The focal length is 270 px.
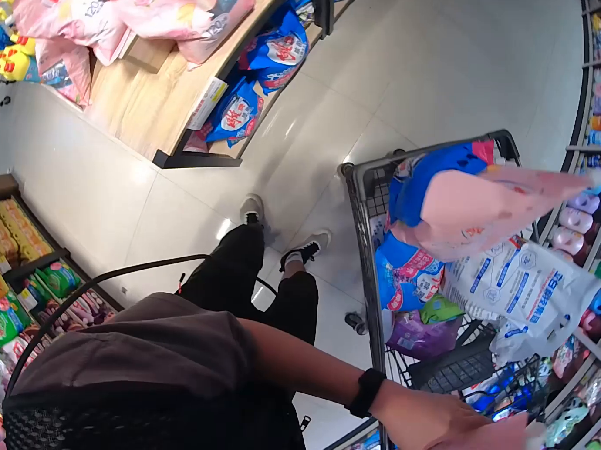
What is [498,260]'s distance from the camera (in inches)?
17.51

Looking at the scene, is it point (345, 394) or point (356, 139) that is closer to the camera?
point (345, 394)

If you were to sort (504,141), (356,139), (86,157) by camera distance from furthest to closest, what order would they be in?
(86,157), (356,139), (504,141)

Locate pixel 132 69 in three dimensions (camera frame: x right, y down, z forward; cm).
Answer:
(-46.4, -44.6, 55.0)

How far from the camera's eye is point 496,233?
1.099 ft

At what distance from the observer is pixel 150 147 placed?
0.588 metres

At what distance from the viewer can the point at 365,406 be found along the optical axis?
0.784 feet

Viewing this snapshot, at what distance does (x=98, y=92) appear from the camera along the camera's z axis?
0.566 m

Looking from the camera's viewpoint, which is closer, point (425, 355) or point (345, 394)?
point (345, 394)

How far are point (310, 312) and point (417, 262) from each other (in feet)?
1.073

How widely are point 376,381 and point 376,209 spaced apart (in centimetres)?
54.2

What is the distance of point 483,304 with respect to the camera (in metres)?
0.501

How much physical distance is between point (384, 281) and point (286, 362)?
401 mm

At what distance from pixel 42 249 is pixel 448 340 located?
7.686 feet

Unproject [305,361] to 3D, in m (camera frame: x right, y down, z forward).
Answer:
(0.007, 0.151, 0.269)

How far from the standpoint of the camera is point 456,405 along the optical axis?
0.741 ft

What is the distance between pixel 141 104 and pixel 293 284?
730mm

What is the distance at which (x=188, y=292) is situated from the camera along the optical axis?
1.704ft

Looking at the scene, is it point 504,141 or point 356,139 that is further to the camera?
point 356,139

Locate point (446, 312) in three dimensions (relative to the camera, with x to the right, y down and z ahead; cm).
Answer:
(43.9, 25.6, 68.4)

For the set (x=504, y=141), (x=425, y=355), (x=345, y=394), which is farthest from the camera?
(x=425, y=355)

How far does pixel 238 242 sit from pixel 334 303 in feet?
2.725

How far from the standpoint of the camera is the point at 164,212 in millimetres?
1306
